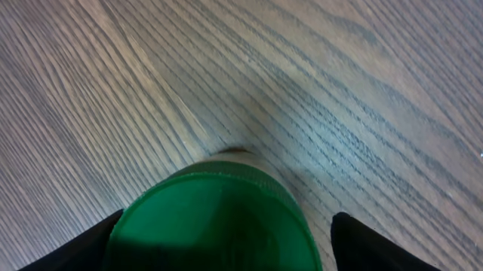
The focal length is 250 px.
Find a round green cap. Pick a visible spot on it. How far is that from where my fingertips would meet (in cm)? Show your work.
Where the fingertips would meet: pixel (238, 223), depth ~ 9.5 cm
Round green cap: pixel (215, 221), depth ~ 6.9 cm
Ahead = object depth - fingertip depth = 6.9 - 9.5 = -2.6 cm
Right of the fingertips ~ -0.7 cm
Down from the fingertips ~ -1.0 cm
Straight-line distance = sqrt(ahead**2 + right**2 + down**2) = sqrt((-2.6)**2 + (-0.7)**2 + (-1.0)**2) = 2.9 cm
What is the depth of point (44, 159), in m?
0.164
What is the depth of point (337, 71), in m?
0.151
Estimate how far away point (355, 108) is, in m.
0.149
